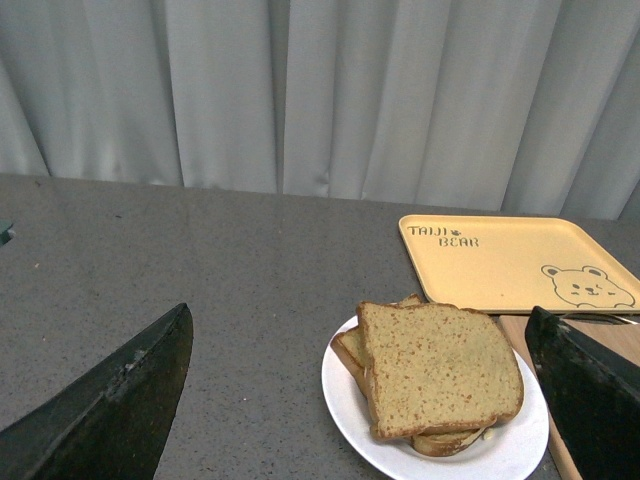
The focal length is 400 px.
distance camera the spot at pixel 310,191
73.4 centimeters.
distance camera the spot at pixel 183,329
9.1 centimeters.
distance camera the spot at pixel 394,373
33.1 centimeters.
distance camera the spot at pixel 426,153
68.5 centimeters.
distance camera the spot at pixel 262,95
63.8 centimeters.
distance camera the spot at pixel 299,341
44.0 centimeters.
